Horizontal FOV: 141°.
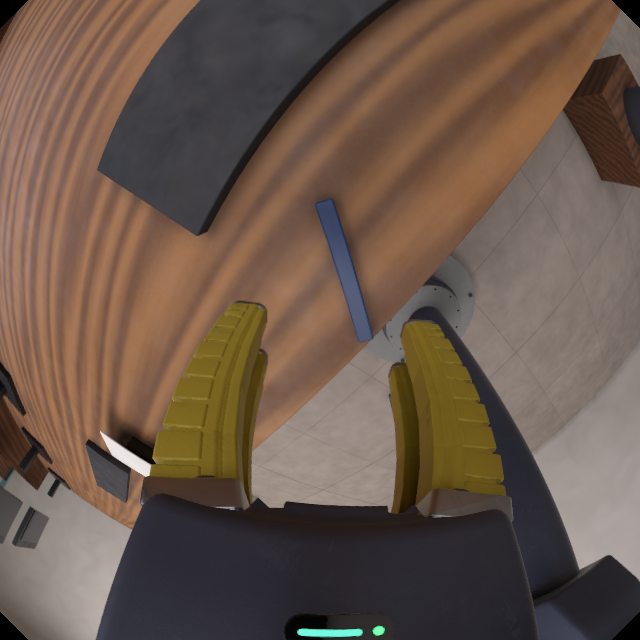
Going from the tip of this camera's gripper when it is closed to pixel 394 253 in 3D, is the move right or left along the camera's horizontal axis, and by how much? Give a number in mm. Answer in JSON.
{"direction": "right", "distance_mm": 60}

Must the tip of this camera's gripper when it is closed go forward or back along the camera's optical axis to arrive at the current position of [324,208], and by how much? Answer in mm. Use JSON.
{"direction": "forward", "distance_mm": 52}

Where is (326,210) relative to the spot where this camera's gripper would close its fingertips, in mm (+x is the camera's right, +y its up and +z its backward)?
(-2, 105, -53)

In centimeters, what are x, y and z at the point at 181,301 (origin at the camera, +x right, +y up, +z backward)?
(-15.0, 2.0, -25.5)

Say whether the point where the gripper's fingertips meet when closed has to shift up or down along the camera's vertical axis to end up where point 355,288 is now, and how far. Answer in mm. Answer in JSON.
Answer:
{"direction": "up", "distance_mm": 44}

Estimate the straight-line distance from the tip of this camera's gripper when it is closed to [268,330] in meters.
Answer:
0.135

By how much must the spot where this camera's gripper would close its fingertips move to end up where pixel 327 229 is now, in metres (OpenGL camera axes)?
(-0.001, 0.091, -0.061)

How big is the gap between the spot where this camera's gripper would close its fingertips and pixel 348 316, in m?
0.113

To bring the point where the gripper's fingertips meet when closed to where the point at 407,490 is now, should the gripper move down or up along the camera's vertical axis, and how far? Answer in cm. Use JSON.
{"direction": "down", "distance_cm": 4.8}

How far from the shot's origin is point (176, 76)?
5.04 inches

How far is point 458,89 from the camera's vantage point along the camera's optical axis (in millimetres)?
143

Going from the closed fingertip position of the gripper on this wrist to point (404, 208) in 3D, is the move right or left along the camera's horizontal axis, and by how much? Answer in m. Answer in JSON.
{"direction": "right", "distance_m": 0.066}

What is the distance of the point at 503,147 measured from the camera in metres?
0.163

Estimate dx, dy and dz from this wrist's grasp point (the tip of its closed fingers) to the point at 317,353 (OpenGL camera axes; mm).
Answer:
(-10, -20, -132)

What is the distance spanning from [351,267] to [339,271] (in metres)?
0.011

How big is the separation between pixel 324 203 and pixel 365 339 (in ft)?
0.440

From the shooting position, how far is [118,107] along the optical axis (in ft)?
0.488

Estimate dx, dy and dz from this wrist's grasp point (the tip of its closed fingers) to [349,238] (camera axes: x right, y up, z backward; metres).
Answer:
(0.019, 0.087, -0.073)

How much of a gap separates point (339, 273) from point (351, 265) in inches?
0.50

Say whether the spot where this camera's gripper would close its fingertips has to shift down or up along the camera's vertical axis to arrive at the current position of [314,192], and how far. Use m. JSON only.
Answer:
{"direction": "up", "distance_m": 0.123}
